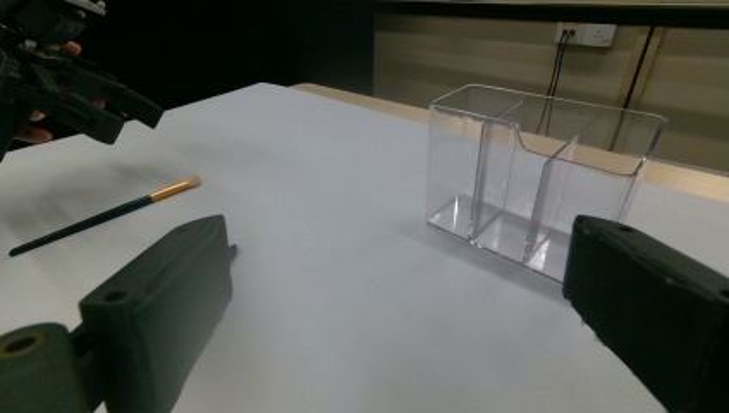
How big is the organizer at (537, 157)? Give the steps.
Actual size ≈ 12.5 cm
Opposite edges: (429, 167), (629, 200)
Size in the image = sqrt((629 - 429)^2 + (200 - 167)^2) = 203 px
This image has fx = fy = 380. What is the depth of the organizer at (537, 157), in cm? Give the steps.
Distance = focal length * actual size / size in the image = 380 * 12.5 / 203 = 23.4 cm
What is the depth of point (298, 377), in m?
0.196
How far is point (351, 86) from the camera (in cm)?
142.6
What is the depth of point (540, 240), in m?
0.238
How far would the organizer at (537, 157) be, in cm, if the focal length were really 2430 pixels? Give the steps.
Distance = focal length * actual size / size in the image = 2430 * 12.5 / 203 = 149.6 cm
